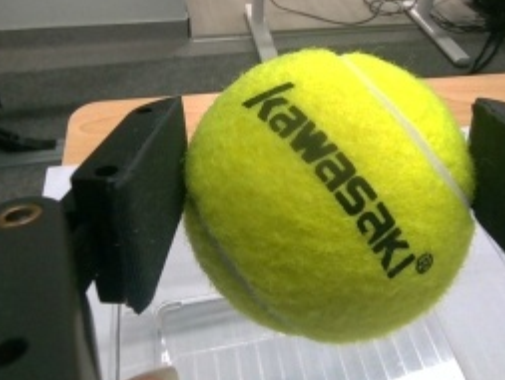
[INFO] object width the ball at (330,181): 0.064 meters
[INFO] the ball at (330,181) z distance from camera: 0.085 meters
